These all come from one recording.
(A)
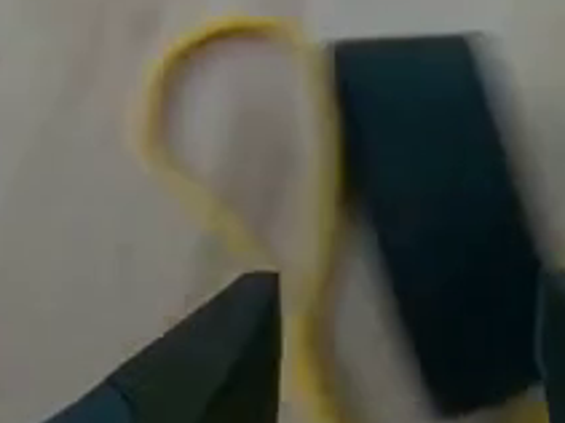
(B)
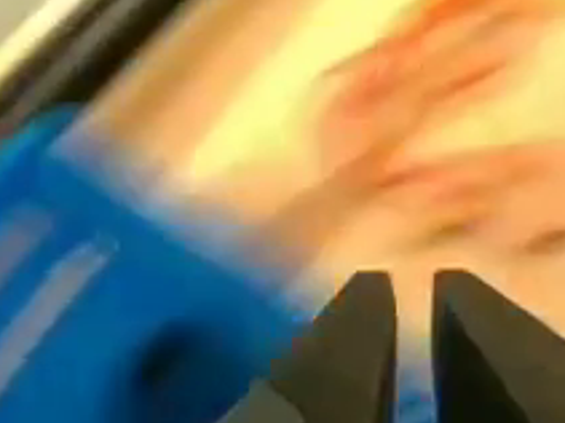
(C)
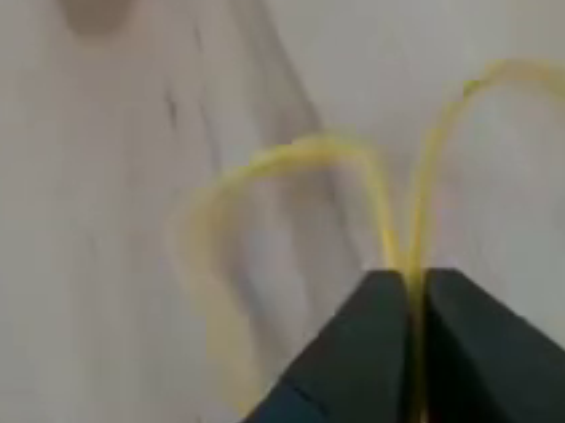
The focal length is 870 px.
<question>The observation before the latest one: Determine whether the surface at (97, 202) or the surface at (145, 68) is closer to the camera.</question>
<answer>The surface at (97, 202)</answer>
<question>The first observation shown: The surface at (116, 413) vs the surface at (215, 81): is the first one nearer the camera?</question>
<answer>Yes</answer>
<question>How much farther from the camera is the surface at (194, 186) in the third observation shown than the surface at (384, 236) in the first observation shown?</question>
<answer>35 millimeters</answer>
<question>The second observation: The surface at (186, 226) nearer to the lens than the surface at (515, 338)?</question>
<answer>No</answer>
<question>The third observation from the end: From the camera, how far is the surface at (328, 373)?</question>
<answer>132 millimeters</answer>
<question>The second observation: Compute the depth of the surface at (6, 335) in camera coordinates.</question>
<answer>238 millimeters</answer>
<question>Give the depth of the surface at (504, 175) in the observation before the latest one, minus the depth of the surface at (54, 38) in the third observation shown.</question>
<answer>73 millimeters</answer>
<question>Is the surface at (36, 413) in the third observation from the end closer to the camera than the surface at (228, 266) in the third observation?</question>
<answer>Yes</answer>
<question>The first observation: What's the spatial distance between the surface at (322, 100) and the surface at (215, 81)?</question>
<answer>17 millimeters</answer>
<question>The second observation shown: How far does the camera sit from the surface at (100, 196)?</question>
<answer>214 millimeters</answer>
